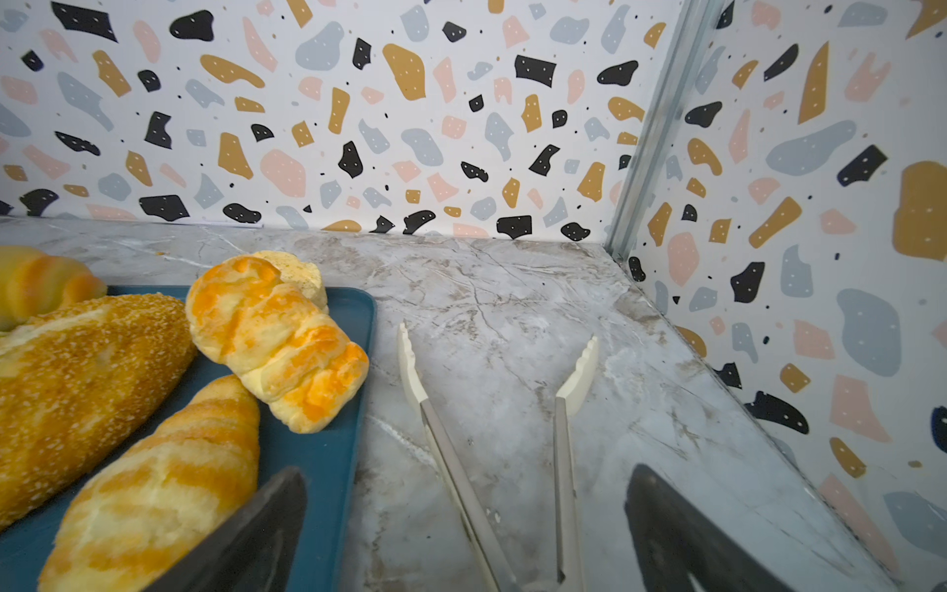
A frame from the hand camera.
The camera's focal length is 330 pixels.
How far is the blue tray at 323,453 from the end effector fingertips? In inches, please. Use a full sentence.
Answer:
The blue tray at 323,453 lies roughly 5.8 inches from the fingertips.
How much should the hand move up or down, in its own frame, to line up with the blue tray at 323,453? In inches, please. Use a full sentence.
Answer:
The up/down move of the end effector in its own frame that lines it up with the blue tray at 323,453 is 3.4 inches down.
